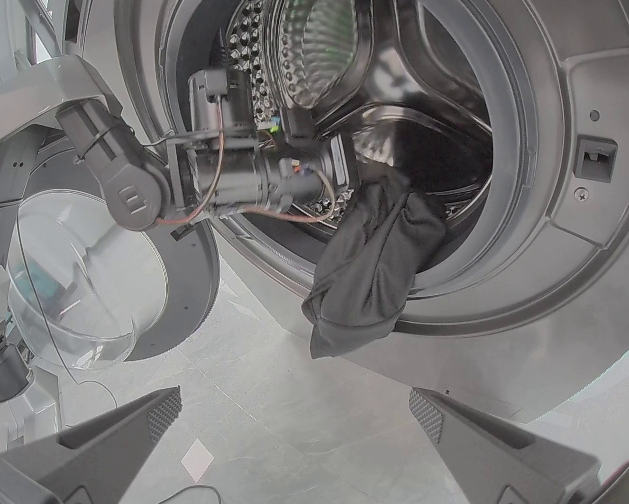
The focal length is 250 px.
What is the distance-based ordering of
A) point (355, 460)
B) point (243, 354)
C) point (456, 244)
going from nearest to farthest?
point (456, 244) → point (355, 460) → point (243, 354)

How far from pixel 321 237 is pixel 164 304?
0.281 metres

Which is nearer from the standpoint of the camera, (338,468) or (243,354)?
(338,468)

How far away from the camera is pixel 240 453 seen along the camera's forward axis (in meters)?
0.439

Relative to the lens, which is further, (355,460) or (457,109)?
(355,460)

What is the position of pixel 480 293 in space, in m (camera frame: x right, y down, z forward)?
(0.137, 0.032, 0.181)

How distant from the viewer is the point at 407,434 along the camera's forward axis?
0.378m

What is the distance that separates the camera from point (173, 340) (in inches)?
16.15

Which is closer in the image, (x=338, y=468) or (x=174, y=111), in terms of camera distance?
(x=174, y=111)

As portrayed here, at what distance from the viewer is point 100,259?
248 mm

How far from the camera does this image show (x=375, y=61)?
32.2cm

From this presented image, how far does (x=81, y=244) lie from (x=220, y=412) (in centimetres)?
52.8

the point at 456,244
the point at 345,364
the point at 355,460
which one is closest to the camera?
the point at 456,244

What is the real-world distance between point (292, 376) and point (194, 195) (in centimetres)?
51.5

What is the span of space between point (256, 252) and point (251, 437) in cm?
43.5

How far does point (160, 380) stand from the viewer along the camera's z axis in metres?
0.673

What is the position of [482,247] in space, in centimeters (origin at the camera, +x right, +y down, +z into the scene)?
(11.3, -0.4, 15.1)

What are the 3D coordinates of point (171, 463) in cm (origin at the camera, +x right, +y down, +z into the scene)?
(-36.5, 55.9, 44.7)

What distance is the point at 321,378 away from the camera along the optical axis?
524 millimetres

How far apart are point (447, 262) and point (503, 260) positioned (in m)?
0.042

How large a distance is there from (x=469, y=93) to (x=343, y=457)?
0.646 metres

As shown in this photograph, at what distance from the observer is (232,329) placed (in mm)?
736

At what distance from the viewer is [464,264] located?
0.169 metres
